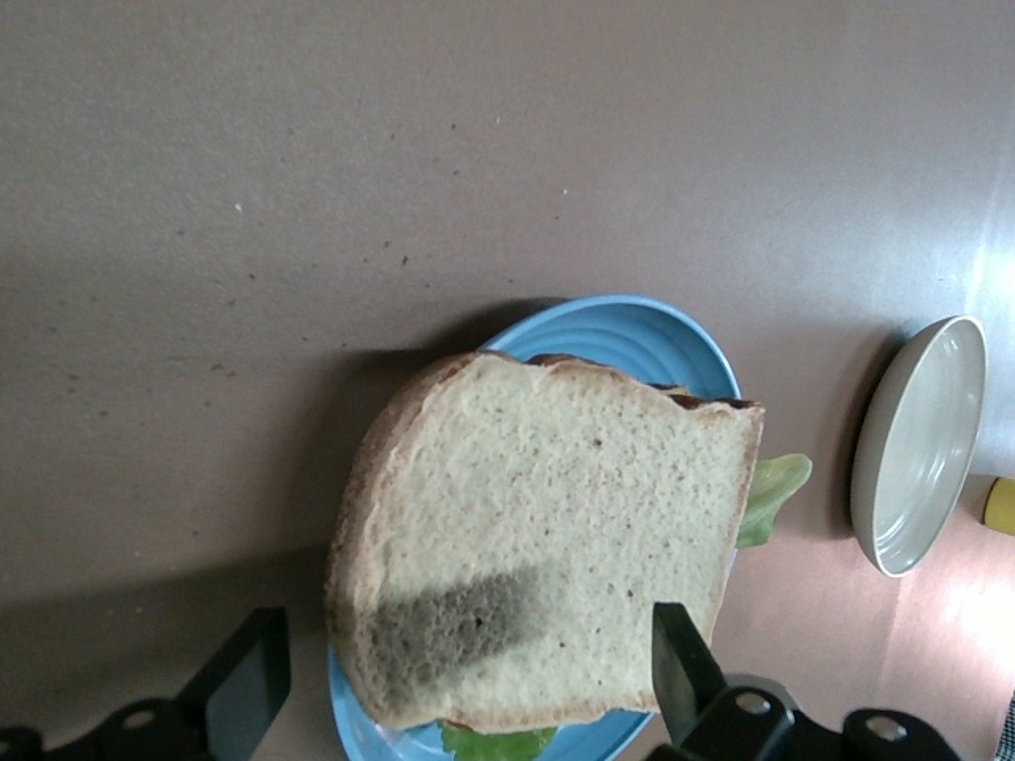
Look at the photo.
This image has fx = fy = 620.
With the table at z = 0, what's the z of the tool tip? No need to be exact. 5 cm
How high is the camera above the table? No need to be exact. 17 cm
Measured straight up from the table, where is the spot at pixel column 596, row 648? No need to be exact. 6 cm
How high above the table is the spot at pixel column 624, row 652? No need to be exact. 6 cm
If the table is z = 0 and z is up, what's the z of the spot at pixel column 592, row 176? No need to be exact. 0 cm
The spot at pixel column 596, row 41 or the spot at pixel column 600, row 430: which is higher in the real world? the spot at pixel column 600, row 430
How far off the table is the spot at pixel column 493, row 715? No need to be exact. 5 cm
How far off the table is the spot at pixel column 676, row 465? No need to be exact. 6 cm
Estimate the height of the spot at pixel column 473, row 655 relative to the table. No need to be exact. 5 cm
